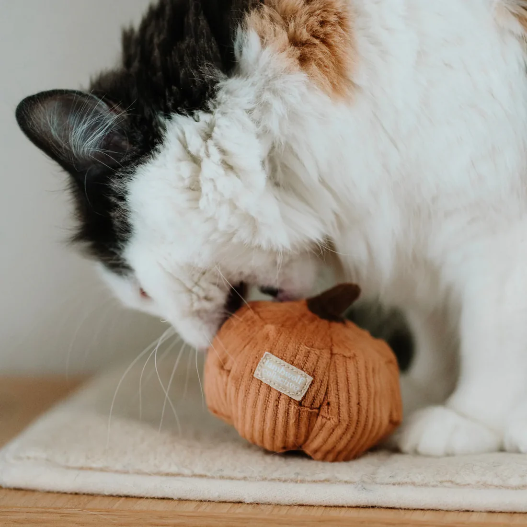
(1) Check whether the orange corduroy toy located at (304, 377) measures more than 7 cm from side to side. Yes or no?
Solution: yes
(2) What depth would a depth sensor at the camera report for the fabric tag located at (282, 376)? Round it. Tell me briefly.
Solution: Maybe 38 cm.
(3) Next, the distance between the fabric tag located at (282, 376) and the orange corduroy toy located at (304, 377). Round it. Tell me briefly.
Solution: ~1 cm
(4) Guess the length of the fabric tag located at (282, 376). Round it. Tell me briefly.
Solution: Around 3 cm, longest side.
